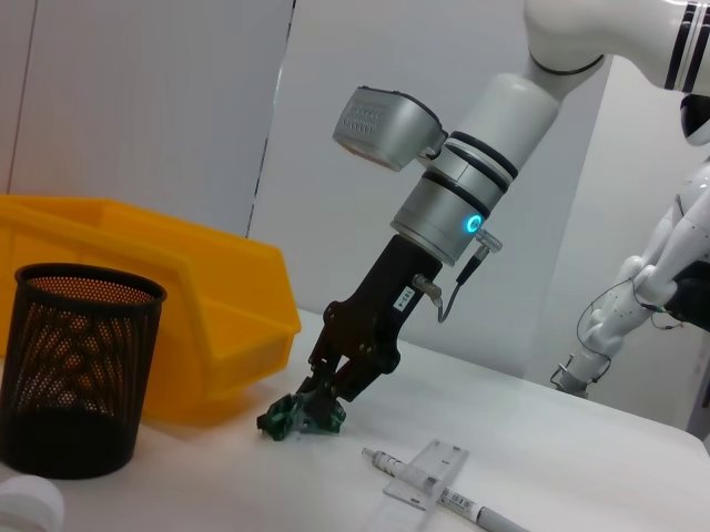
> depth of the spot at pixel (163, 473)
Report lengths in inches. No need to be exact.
16
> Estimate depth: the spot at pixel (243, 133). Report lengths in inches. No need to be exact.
33
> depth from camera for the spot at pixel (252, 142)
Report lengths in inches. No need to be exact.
34
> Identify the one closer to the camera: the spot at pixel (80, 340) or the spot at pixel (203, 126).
spot at pixel (80, 340)
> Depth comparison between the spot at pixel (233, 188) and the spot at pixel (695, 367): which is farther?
spot at pixel (695, 367)
